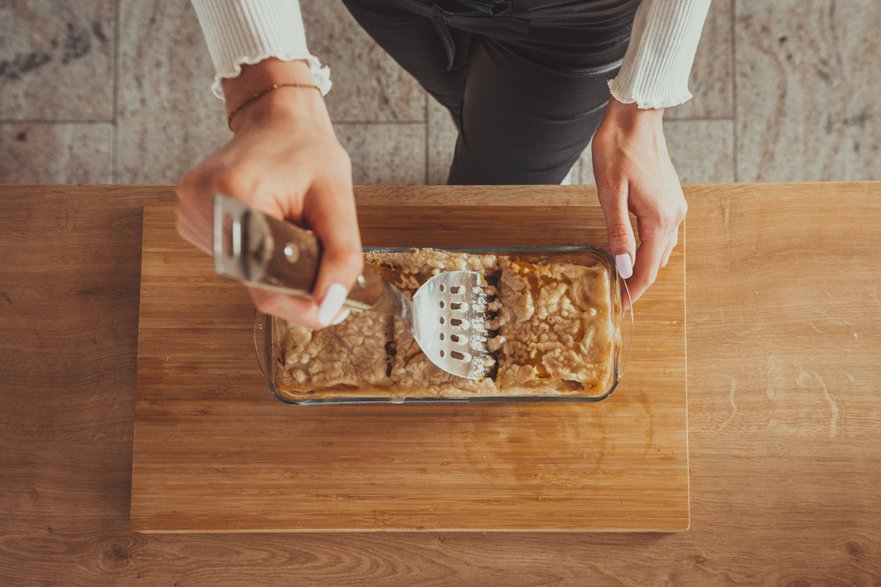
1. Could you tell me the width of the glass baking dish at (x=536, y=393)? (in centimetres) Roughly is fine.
about 12 cm
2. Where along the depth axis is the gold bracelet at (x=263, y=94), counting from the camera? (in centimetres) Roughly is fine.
about 70 cm
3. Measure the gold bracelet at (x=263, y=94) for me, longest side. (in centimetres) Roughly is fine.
about 6 cm
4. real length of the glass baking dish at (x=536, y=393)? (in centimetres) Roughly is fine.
about 29 cm
